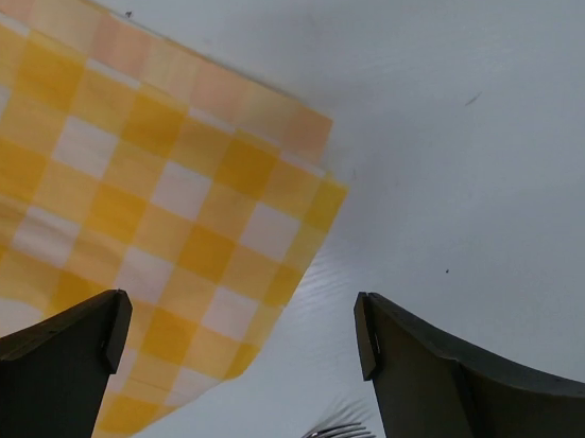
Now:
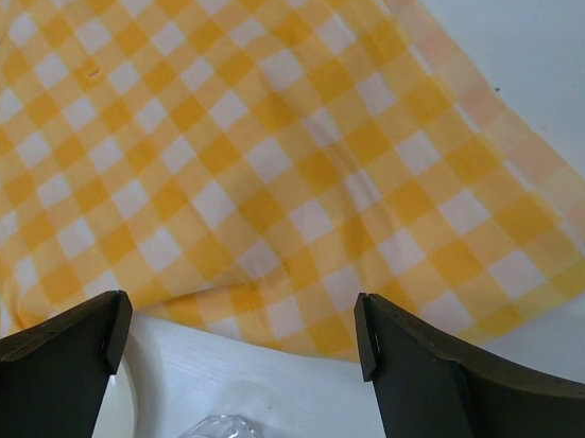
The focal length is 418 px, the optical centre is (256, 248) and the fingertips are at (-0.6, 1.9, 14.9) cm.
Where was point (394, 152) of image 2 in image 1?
[54, 162]
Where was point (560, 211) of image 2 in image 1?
[274, 141]
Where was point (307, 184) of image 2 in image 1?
out of view
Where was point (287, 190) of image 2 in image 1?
out of view
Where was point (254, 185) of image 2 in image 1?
out of view
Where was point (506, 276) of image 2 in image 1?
[263, 238]
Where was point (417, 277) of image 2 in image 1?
[178, 290]
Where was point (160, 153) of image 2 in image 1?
out of view
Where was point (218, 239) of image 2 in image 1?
out of view
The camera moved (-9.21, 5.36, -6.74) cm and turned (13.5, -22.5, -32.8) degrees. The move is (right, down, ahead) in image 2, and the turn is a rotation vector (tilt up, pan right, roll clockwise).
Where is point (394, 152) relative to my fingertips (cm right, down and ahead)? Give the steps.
Same point in image 1: (54, 162)
Lens distortion: small
Without the rotation = (54, 162) rotated by (-13.5, 22.5, 32.8) degrees = (270, 220)
Shift in x = 270 - 394 = -124 px
Pixels from centre = 270 - 256 = 14 px
Depth = (focal length · move right - pixels from centre · move ahead) / shift = (418 · (-9.21) - 14 · (-6.74)) / (-124) = (-3849.78 - (-94.36)) / (-124) = -3755.42 / (-124) = 30.3 cm
Right of the camera = (x - centre x) · depth / focal length = (394 - 256) · 30.3 / 418 = 10.0 cm
Down from the camera = (y - centre y) · depth / focal length = (152 - 248) · 30.3 / 418 = -7.0 cm
From the fingertips = (right, down, depth) - fingertips = (10.0, -7.0, 30.3) - (-0.6, 1.9, 14.9) = (10.6, -8.9, 15.4) cm
Between the fingers? no
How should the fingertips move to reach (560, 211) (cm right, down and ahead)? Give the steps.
Same point in image 1: (274, 141)
Lens distortion: small
Without the rotation = (274, 141) rotated by (-13.5, 22.5, 32.8) degrees = (473, 310)
Shift in y = 310 - 211 = 99 px
Pixels from centre = 310 - 248 = 62 px
Depth = (focal length · move down - pixels from centre · move ahead) / shift = (418 · 5.36 - 62 · (-6.74)) / 99 = (2240.48 - (-417.88)) / 99 = 2658.36 / 99 = 26.9 cm
Right of the camera ≈ 19.8 cm
Down from the camera ≈ -2.4 cm
From the fingertips = (right, down, depth) - fingertips = (19.8, -2.4, 26.9) - (-0.6, 1.9, 14.9) = (20.4, -4.3, 12.0) cm
Between the fingers? no
